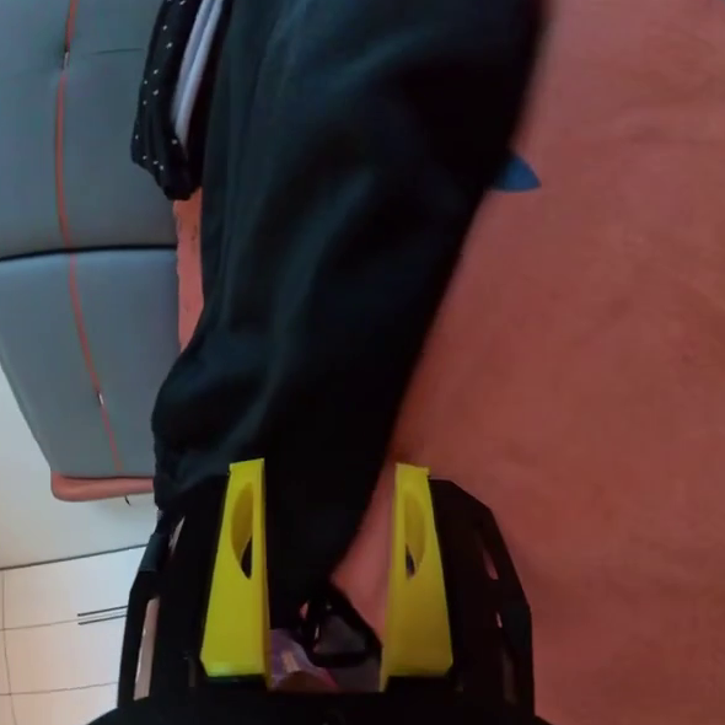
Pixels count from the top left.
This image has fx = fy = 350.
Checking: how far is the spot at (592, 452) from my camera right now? I'd say 73 mm.
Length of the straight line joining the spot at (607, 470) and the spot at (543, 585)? It's about 39 mm.
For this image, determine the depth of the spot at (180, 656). Estimated at 44 mm.
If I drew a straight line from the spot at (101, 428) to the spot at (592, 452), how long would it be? It comes to 1205 mm.
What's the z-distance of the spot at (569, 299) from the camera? I'd say 78 mm.
